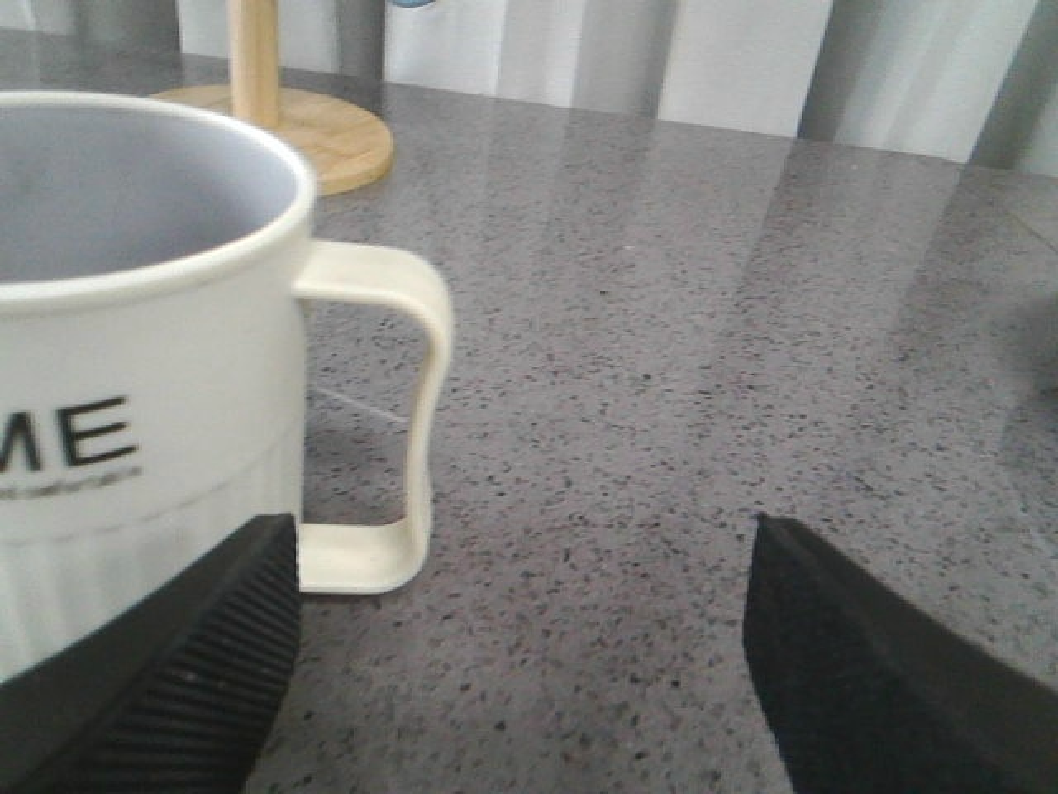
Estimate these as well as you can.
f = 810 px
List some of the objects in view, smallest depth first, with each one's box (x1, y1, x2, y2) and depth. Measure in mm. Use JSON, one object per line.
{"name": "white mug", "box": [0, 93, 453, 682], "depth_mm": 178}
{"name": "wooden stand", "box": [155, 0, 393, 195], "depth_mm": 397}

